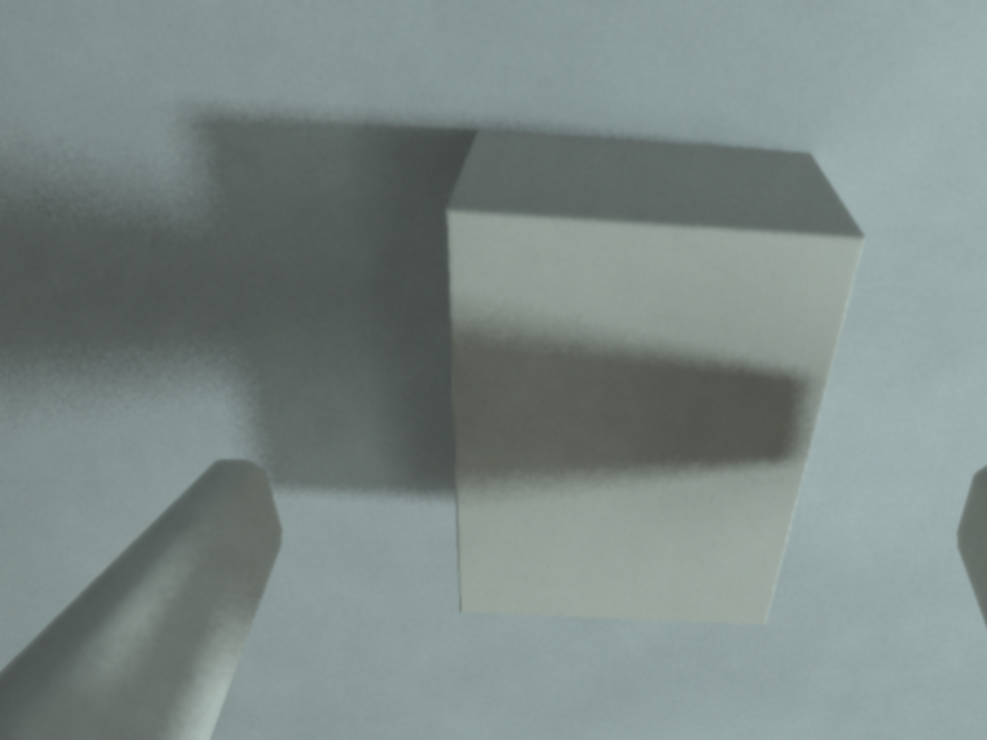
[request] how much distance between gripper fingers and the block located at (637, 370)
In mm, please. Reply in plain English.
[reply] 21 mm in a straight line.
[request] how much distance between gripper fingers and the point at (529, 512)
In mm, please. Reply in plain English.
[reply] 29 mm in a straight line.
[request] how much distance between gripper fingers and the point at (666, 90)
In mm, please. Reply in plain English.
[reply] 70 mm in a straight line.
